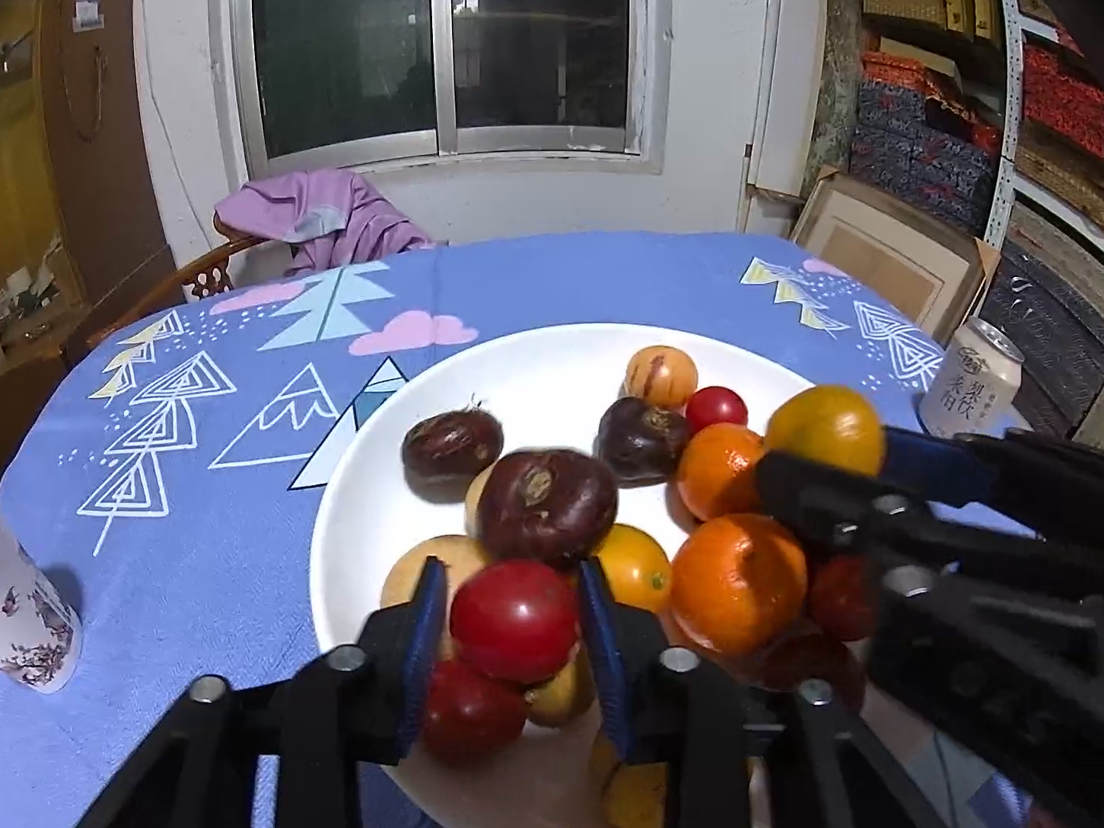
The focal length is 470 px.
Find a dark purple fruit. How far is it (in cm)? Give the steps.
Location: (545, 506)
Opposite edges: (481, 496), (614, 516)
Apparent size = sqrt((614 - 481)^2 + (516 - 496)^2) = 134 px
Real size ≈ 3.9 cm
Distance = focal length * real size / apparent size = 470 * 3.9 / 134 = 13.7 cm
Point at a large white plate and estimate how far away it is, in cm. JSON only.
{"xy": [528, 808], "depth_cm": 10.0}
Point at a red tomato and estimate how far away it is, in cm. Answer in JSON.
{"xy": [511, 613], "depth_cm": 10.2}
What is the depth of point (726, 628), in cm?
12.2
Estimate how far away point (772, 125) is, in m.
0.96
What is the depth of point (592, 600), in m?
0.10
